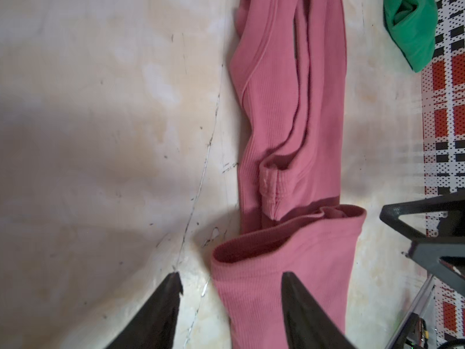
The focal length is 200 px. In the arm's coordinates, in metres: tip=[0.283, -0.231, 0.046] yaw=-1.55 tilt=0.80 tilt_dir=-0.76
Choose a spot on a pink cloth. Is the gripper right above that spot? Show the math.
Pink cloth: pixel (299, 230)
Where the gripper would land: (193, 262)
Error right in the image ≈ 0.064 m
Error up in the image ≈ 0.016 m
Image right, in the arm's axes = (cos(yaw), sin(yaw)) = (cos(-1.55), sin(-1.55)) = (0.021, -1.000)
Image up, in the arm's axes = (-sin(yaw), cos(yaw)) = (1.000, 0.021)
Move = error right × image right + error up × image up = 0.064 × (0.021, -1.000) + 0.016 × (1.000, 0.021) = (0.017, -0.064) m
Target = tip + move = (0.283, -0.231) + (0.017, -0.064) = (0.300, -0.295) m
Distance to move = √(0.017² + (-0.064)²) = 0.066 m
Lined up (within 0.02 m)? 0.066 ≥ 0.02, so no
